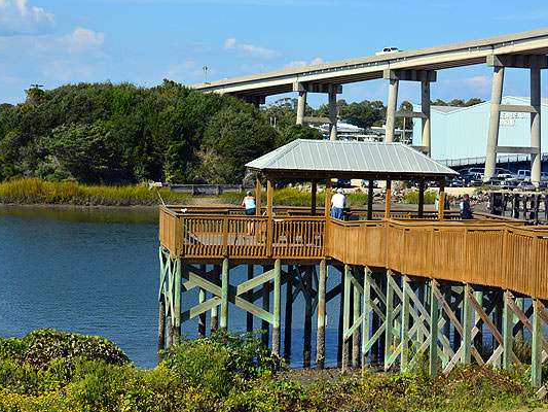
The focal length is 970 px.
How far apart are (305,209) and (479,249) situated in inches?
540

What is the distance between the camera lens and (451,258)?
19662 mm

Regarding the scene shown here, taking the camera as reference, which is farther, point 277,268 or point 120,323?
point 120,323

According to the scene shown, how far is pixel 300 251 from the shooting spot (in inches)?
1037

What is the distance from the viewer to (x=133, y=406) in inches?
631

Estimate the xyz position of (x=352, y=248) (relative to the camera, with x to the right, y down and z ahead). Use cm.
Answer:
(199, 108, 2471)

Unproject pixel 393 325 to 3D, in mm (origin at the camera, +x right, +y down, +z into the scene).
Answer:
(2940, 2953, 23957)

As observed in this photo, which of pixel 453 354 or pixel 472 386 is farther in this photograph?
pixel 453 354

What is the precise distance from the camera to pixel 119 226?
243ft

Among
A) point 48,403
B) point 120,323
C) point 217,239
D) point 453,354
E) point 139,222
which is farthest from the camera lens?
point 139,222

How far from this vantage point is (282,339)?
33.5 meters

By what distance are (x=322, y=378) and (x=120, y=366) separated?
12.7 feet

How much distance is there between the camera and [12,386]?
17386 mm

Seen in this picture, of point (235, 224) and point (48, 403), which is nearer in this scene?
point (48, 403)

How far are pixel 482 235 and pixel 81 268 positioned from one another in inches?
1348

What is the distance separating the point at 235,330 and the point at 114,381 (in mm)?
17424

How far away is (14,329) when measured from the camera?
3350 cm

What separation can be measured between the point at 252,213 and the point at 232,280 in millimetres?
15374

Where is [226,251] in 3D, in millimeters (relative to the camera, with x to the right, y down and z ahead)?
(-1247, 1208, 25770)

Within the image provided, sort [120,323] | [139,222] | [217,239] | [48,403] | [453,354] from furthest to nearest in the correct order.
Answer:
[139,222] → [120,323] → [217,239] → [453,354] → [48,403]

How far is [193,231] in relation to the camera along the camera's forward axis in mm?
25713

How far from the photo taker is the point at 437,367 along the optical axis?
20942 millimetres

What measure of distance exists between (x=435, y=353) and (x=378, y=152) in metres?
8.67
